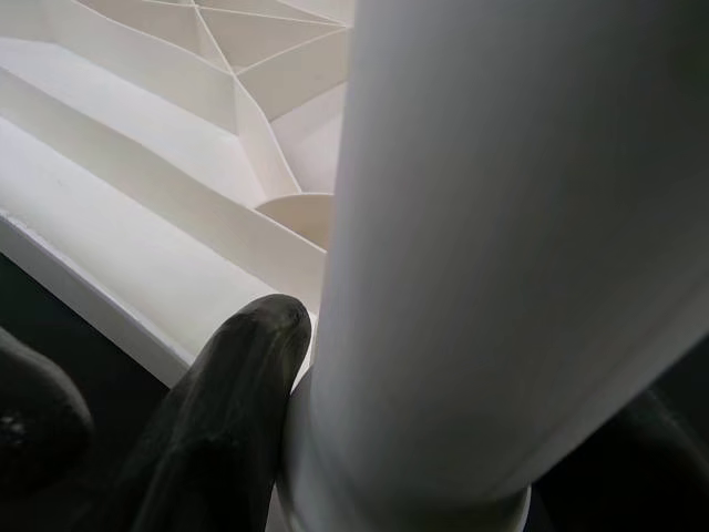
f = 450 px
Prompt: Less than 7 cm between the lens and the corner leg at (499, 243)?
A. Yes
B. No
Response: A

